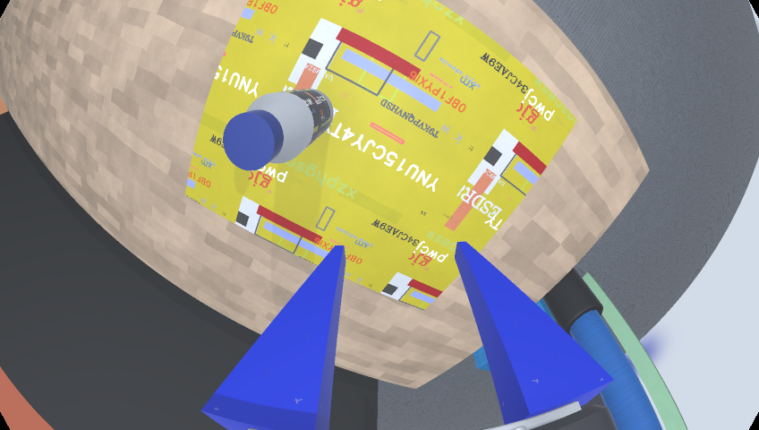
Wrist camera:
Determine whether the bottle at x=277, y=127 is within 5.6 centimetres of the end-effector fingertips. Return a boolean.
False
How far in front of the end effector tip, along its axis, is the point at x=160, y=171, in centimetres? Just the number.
14.9
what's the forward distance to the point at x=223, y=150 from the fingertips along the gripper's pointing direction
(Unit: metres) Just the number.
0.145
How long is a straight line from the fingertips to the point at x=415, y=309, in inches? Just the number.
9.7
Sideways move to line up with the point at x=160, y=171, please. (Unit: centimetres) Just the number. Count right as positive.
-27.8
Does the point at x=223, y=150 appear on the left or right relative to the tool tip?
left
